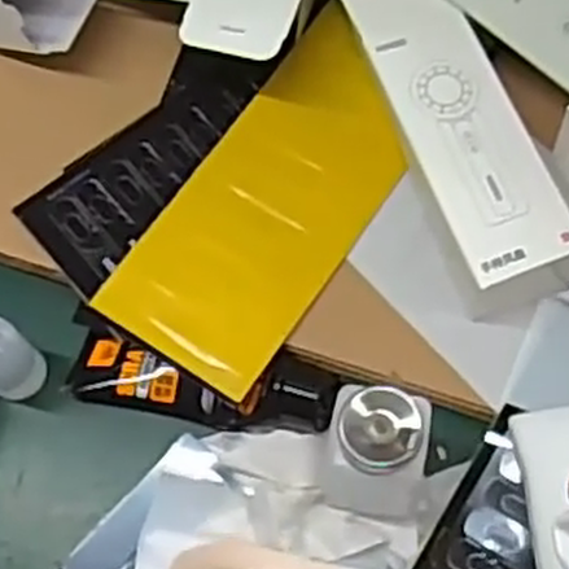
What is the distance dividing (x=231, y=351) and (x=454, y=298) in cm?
13.5

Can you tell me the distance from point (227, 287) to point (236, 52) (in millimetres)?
137

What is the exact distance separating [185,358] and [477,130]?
21.1cm

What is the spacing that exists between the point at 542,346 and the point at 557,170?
11.0 cm

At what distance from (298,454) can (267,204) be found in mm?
151

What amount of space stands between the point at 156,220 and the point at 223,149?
0.062m

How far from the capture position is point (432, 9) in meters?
0.592

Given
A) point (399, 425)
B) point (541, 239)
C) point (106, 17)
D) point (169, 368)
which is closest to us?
point (399, 425)

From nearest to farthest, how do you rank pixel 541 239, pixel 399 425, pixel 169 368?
pixel 399 425 → pixel 541 239 → pixel 169 368

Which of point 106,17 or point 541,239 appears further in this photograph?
point 106,17

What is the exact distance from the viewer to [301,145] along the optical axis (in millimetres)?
627

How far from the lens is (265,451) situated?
58.9cm

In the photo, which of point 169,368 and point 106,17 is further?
point 106,17

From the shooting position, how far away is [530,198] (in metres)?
0.546

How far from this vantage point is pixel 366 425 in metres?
0.475

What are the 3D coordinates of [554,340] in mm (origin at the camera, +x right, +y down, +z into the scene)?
(155, 32, 570)

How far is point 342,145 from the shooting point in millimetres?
625

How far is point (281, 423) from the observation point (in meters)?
0.585

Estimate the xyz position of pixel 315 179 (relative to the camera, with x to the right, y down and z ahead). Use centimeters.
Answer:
(2.0, -6.4, 62.0)

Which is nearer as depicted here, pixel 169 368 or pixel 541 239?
pixel 541 239

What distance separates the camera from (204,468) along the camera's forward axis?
59.8cm

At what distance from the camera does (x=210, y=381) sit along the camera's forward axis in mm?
582

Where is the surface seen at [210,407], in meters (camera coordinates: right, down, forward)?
(-0.043, 0.073, 0.598)
